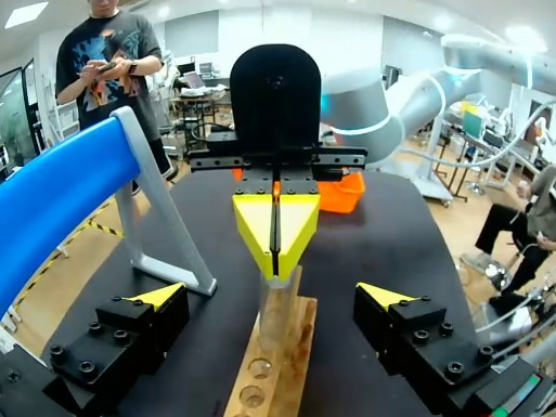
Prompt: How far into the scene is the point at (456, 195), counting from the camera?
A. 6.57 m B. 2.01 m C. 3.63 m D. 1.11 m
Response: B

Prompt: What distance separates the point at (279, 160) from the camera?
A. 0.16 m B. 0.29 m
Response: A

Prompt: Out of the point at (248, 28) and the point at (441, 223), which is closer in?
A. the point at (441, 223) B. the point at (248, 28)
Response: A

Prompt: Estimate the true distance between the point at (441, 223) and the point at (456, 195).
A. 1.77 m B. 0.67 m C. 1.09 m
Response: B

